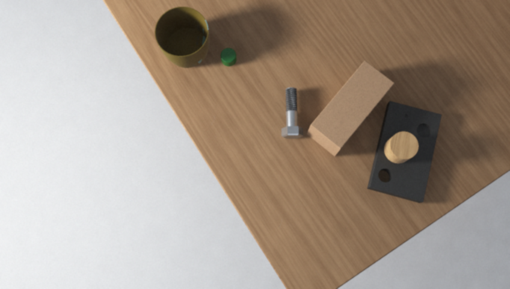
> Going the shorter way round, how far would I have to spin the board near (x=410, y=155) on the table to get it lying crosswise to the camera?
74°
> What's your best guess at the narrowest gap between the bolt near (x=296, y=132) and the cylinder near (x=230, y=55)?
4.0 in
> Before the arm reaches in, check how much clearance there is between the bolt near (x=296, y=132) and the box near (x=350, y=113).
0.3 in
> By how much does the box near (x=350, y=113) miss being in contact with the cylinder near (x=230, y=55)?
6.9 in
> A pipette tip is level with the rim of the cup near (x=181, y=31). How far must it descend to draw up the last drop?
2.6 in
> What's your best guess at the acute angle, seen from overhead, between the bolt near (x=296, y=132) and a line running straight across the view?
89°
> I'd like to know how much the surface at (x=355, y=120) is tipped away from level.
0°
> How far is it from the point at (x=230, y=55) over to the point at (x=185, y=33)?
3.7 in
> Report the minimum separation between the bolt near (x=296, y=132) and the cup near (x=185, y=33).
5.8 in
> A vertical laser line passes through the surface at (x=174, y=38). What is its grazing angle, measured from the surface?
90°
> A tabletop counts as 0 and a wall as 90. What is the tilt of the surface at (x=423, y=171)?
0°
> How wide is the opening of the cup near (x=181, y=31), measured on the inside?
3.3 in
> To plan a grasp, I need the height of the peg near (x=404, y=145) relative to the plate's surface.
1.5 in
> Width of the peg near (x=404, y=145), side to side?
1.7 in
